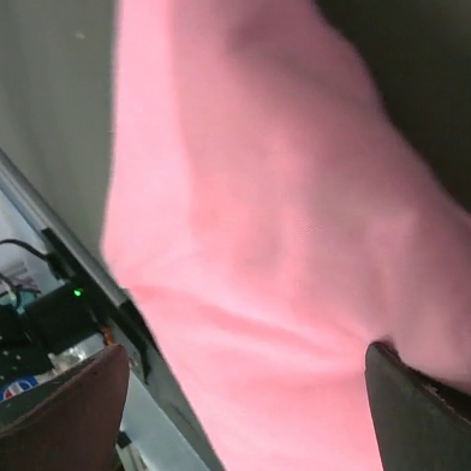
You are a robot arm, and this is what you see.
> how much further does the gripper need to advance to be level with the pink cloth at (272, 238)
0.020 meters
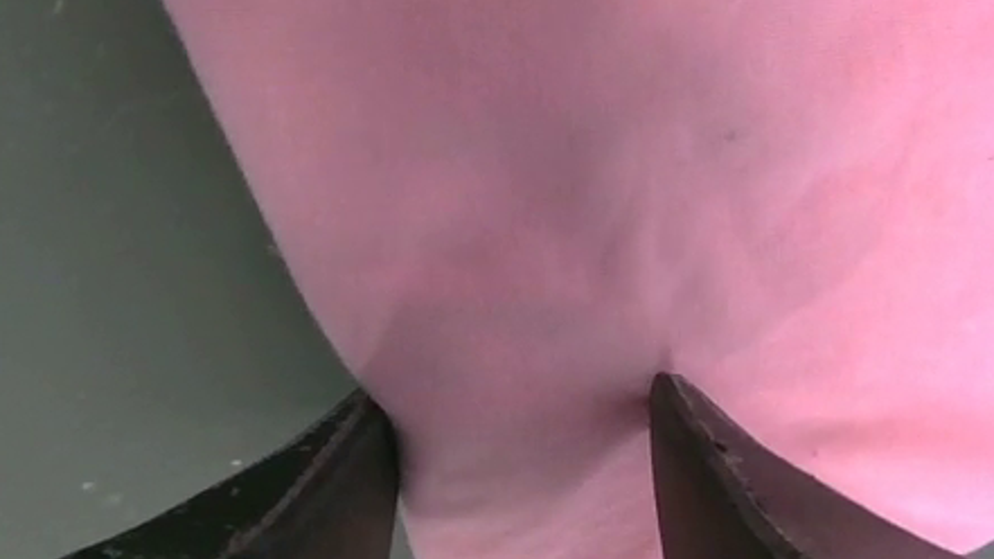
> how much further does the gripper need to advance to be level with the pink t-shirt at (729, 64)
0.023 meters
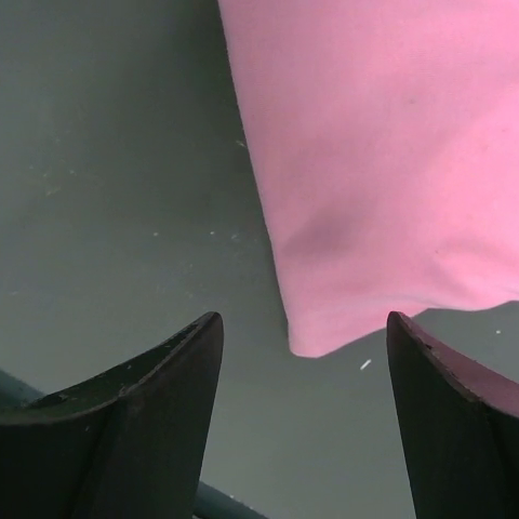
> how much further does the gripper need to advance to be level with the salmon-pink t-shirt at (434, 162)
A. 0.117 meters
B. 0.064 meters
B. 0.064 meters
